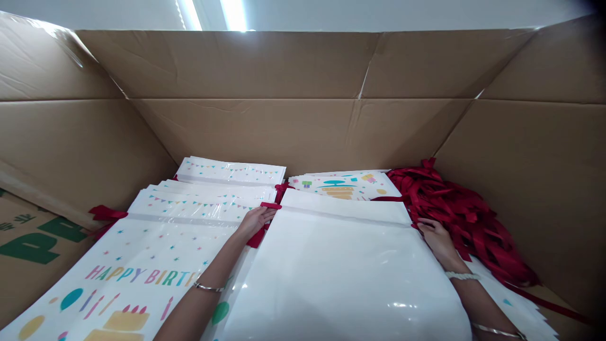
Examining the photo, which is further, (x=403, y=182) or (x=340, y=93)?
(x=403, y=182)

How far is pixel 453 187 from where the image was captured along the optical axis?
0.483 meters

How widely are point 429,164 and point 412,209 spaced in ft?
1.046

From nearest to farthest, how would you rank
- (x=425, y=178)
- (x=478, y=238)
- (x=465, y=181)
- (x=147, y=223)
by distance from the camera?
(x=478, y=238) < (x=147, y=223) < (x=465, y=181) < (x=425, y=178)

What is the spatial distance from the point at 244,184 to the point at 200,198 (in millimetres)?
147

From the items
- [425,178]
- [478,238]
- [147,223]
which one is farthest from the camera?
[425,178]

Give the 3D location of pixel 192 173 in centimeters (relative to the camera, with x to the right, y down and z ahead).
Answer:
(-42.0, 0.9, 57.3)

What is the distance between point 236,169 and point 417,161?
75.4 cm

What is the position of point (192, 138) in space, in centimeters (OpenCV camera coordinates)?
(-41.2, -16.6, 55.9)

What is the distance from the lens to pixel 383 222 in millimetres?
430

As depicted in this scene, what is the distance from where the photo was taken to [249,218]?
398mm

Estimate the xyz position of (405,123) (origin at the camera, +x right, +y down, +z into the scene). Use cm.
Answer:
(36.0, -22.0, 51.3)

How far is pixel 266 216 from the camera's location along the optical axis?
45.0cm

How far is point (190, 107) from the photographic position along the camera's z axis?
1.546 ft

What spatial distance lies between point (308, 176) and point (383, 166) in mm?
347

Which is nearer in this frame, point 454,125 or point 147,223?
point 147,223

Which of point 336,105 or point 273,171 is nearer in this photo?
point 336,105

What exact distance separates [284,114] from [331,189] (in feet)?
1.362

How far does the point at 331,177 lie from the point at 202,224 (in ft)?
1.720

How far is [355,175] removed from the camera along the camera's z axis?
679 millimetres

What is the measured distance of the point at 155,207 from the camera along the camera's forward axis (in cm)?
46.1

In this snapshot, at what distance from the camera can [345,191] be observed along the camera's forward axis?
1.979ft

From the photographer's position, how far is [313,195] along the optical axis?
522mm
